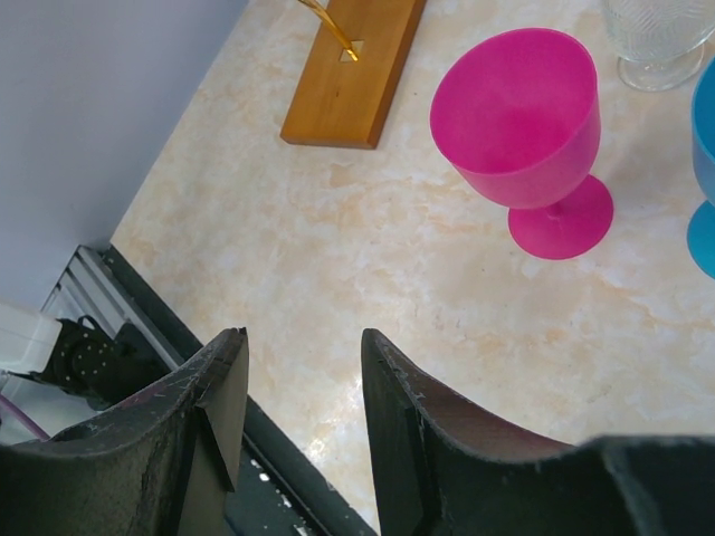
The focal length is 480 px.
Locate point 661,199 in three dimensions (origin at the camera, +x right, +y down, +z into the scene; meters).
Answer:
(0.215, -0.049, 0.361)

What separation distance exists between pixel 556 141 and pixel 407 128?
188 millimetres

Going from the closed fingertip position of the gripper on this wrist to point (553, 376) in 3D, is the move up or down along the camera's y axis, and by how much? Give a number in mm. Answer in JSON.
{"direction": "down", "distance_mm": 57}

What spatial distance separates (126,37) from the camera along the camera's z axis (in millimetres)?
632

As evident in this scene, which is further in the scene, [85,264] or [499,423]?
[85,264]

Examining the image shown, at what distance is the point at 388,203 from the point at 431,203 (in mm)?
44

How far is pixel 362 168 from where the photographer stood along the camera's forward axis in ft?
1.64

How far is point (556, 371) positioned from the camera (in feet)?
1.19

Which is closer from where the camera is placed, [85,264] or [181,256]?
[181,256]

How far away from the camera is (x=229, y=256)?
559 millimetres

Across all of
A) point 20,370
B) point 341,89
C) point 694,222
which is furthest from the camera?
point 341,89

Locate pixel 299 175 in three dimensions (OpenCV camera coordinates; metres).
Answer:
(-0.065, -0.103, 0.539)

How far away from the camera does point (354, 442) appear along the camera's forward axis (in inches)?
16.51

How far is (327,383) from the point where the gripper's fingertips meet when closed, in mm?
313

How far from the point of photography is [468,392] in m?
0.39

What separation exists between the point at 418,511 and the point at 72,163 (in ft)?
2.44

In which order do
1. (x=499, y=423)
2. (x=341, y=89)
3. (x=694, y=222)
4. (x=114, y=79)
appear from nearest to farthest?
(x=499, y=423) < (x=694, y=222) < (x=341, y=89) < (x=114, y=79)

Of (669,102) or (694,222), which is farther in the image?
(669,102)

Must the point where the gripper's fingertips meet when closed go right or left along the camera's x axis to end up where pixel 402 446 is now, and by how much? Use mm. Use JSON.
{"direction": "right", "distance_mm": 25}

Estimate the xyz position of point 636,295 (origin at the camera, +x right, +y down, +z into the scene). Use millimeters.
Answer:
(192, 19, 351)

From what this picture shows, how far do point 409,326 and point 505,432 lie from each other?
0.35 metres

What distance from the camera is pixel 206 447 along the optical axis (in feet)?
0.28

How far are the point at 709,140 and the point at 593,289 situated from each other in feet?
0.49

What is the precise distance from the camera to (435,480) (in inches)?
2.47

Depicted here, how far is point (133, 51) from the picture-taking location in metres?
0.65

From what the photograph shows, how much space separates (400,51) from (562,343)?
1.061 feet

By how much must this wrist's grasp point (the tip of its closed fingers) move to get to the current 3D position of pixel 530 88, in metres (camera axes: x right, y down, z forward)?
(0.119, -0.128, 0.147)
